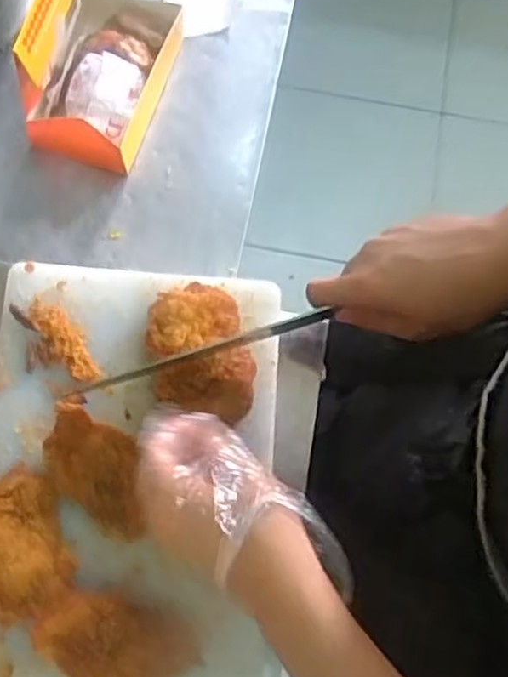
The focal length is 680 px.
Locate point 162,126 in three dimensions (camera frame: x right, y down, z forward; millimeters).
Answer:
(-97, -221, 705)

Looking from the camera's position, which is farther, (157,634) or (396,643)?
(157,634)

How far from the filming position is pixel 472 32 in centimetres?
172.1

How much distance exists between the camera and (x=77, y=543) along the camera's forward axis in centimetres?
51.9

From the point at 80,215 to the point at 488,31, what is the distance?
1373 mm

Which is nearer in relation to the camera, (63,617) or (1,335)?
(63,617)

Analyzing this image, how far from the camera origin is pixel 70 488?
0.51 meters

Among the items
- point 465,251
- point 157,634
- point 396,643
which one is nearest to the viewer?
point 396,643

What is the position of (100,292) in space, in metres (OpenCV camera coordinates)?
(-0.129, -0.039, 0.559)

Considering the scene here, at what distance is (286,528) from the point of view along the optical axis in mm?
397

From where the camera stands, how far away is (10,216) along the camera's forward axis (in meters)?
0.68

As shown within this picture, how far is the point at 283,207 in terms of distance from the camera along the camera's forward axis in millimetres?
1589

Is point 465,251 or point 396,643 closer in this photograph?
point 396,643

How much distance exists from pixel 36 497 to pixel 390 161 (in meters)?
1.33

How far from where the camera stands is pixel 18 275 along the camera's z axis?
0.55 meters

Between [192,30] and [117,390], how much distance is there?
42.2 centimetres

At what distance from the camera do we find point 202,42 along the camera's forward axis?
73.9cm

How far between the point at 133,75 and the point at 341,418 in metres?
0.40

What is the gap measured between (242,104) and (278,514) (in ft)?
1.62

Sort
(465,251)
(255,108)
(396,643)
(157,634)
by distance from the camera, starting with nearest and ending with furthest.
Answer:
(396,643)
(465,251)
(157,634)
(255,108)

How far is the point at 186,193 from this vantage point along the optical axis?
0.70 m

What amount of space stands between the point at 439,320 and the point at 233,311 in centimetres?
15.7

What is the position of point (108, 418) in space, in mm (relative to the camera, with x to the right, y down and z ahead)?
(-121, 66, 550)
